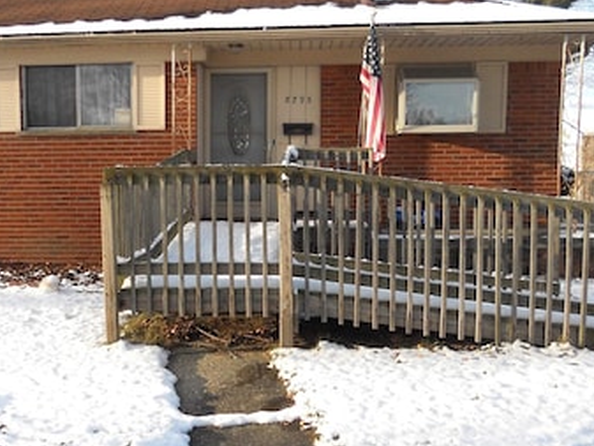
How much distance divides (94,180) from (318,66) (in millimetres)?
3263

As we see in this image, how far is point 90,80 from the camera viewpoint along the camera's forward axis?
441 inches

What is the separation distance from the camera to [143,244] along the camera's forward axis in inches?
296

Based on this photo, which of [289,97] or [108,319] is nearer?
[108,319]

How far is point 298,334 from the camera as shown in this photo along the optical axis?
751 centimetres

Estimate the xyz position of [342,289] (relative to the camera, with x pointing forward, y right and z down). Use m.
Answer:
(7.04, 0.36, 0.54)

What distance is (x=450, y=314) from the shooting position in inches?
275

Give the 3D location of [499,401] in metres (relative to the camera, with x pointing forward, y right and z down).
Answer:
(5.74, 1.30, 1.15)

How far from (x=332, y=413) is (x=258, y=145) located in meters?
6.67

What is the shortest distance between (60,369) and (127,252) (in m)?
1.31

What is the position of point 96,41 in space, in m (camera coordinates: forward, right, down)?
(10.68, -2.48, -2.25)

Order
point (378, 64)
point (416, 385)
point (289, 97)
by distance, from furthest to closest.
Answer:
point (289, 97), point (378, 64), point (416, 385)

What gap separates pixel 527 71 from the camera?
11.4m

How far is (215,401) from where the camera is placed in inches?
233

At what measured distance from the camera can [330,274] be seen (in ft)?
24.0

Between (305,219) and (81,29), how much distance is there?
203 inches

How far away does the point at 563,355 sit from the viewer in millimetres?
6801

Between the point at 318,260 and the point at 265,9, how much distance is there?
5033 millimetres

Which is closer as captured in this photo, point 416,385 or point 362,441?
point 362,441

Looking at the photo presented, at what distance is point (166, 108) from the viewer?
36.5 ft

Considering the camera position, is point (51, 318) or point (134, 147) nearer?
point (51, 318)

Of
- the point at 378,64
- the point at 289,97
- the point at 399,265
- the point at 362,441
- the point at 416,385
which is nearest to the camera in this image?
the point at 362,441

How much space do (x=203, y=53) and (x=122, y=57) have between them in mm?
1047
